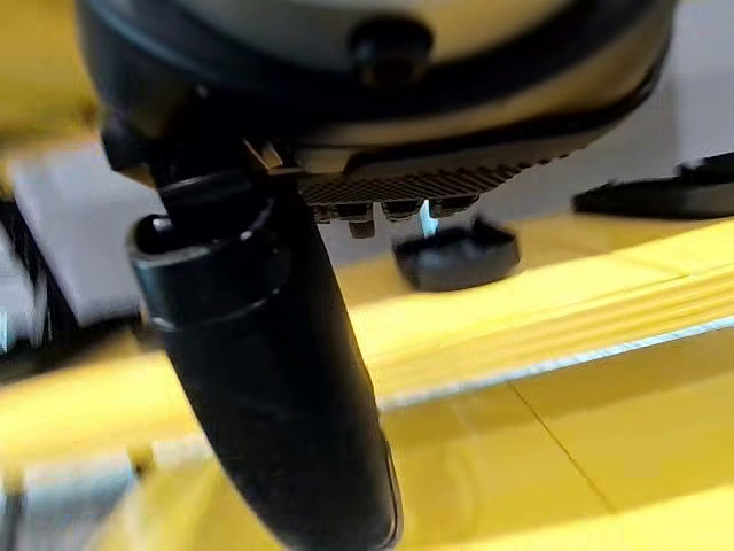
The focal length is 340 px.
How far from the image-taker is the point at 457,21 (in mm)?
42

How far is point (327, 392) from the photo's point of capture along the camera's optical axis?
0.067 m

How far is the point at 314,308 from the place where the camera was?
64 millimetres

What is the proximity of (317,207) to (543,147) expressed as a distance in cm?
5.2

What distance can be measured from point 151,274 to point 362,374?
0.046 meters

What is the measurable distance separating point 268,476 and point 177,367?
30mm

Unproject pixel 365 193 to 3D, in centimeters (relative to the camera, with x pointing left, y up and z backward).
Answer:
(0.0, 2.1, -7.7)

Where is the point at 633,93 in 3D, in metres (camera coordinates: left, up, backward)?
(-0.043, 0.031, -0.056)

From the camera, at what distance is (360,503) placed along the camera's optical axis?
79mm

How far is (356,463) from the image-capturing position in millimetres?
75

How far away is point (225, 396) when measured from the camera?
0.063m

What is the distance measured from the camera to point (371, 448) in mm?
78

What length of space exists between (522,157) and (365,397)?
0.191ft

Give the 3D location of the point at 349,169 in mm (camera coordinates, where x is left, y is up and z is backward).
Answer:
(3, 22, -64)

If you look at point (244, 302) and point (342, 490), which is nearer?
point (244, 302)

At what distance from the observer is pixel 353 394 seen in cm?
7.2

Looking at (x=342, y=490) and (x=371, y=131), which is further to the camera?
(x=342, y=490)

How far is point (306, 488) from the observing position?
7.3 cm

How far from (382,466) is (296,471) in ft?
0.074
